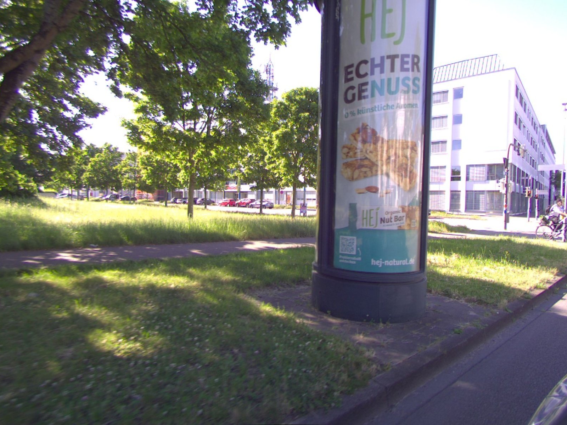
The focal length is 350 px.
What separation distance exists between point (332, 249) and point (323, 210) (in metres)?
0.49

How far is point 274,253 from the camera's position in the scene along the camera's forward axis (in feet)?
25.5

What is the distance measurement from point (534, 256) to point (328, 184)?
6.97m

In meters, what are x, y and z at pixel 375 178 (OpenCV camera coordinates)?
(1.08, -0.39, 4.12)

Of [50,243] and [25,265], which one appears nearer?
[25,265]

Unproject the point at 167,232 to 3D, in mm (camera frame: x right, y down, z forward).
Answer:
(-3362, 562, 10204)

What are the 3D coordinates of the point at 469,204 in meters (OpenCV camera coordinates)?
(26.06, -1.00, 48.95)

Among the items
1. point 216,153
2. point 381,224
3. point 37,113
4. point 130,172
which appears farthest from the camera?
point 130,172

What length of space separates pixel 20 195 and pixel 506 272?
33554mm

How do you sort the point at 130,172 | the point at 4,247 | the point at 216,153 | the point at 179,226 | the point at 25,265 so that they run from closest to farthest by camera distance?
1. the point at 25,265
2. the point at 4,247
3. the point at 179,226
4. the point at 216,153
5. the point at 130,172

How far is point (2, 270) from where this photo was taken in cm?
579

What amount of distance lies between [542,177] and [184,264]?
307ft

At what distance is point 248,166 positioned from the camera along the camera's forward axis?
31.5 metres

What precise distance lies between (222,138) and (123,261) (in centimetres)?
949

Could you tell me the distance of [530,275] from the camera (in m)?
6.47

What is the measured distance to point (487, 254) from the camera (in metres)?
8.40

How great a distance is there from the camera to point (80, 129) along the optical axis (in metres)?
12.9

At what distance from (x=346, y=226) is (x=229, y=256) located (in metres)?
4.12

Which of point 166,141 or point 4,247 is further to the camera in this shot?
point 166,141

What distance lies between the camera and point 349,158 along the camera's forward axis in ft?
13.8

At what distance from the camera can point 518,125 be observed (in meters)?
46.9

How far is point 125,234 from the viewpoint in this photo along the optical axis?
967 centimetres

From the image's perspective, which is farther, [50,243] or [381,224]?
[50,243]
